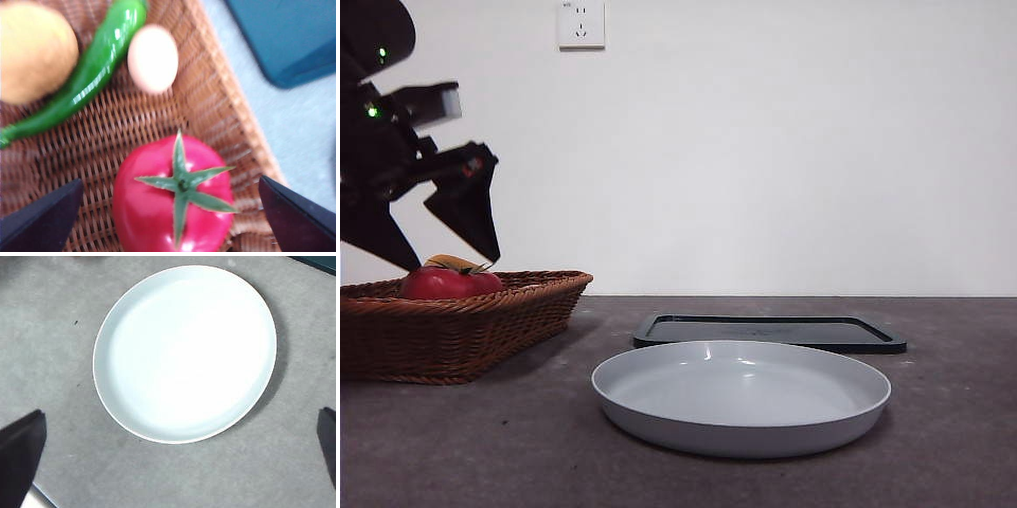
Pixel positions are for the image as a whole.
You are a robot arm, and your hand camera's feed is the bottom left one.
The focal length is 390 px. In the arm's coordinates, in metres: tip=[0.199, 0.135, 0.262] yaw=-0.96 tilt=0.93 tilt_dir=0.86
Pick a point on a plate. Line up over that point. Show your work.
Plate: pixel (184, 352)
Where the gripper would land: (272, 504)
Offset right in the picture ≈ -0.071 m
Offset up in the picture ≈ 0.139 m
Picture right, in the arm's axes = (cos(yaw), sin(yaw)) = (cos(-0.96), sin(-0.96)) = (0.574, -0.819)
Picture up, in the arm's axes = (-sin(yaw), cos(yaw)) = (0.819, 0.574)
Move = offset right * picture right + offset up * picture up = -0.071 * (0.574, -0.819) + 0.139 * (0.819, 0.574) = (0.073, 0.138) m
New position = tip + move = (0.199, 0.135) + (0.073, 0.138) = (0.272, 0.273) m
Distance to move = sqrt(0.073^2 + 0.138^2) = 0.156 m
Lined up already (within 0.02 m)? 0.156 >= 0.02, so no
